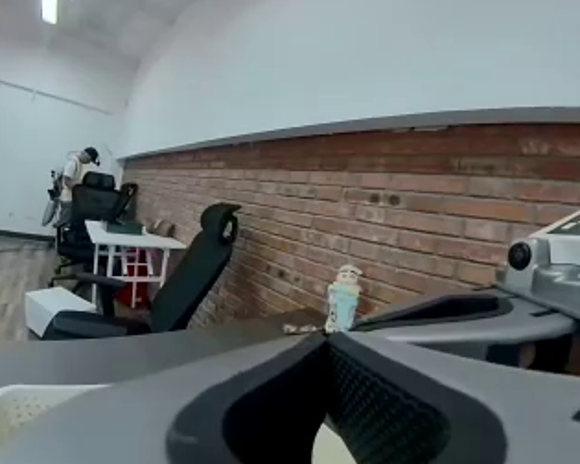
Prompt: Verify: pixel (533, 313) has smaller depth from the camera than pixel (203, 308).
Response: yes

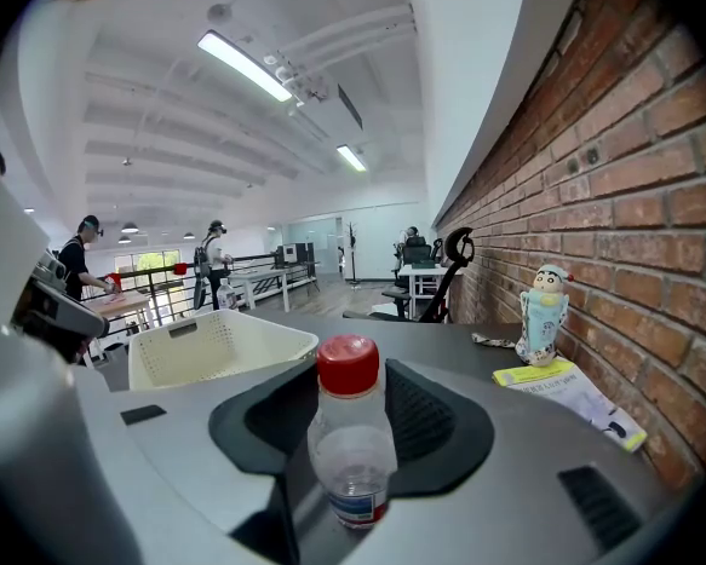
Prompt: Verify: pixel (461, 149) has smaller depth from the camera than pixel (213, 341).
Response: no

